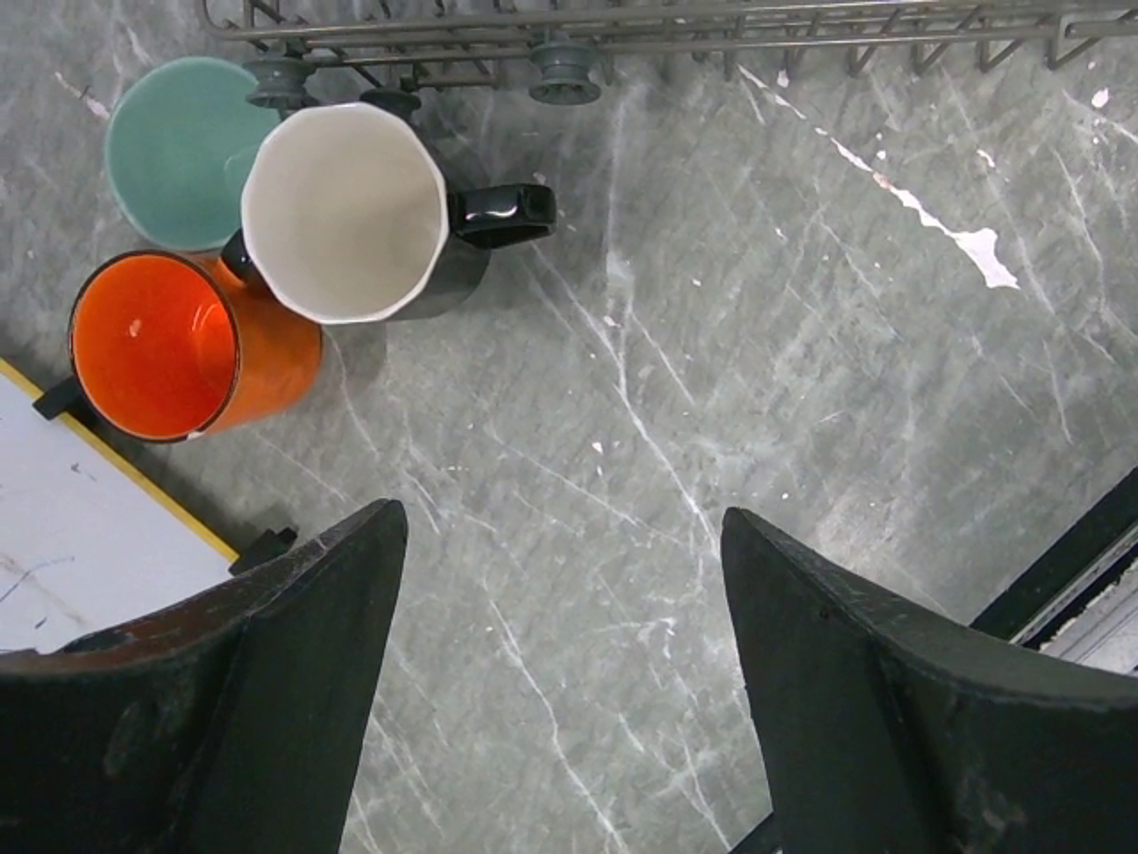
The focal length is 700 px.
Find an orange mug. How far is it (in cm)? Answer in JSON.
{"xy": [187, 351], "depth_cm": 38.3}
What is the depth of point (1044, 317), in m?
0.335
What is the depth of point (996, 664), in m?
0.072
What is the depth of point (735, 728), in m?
0.392
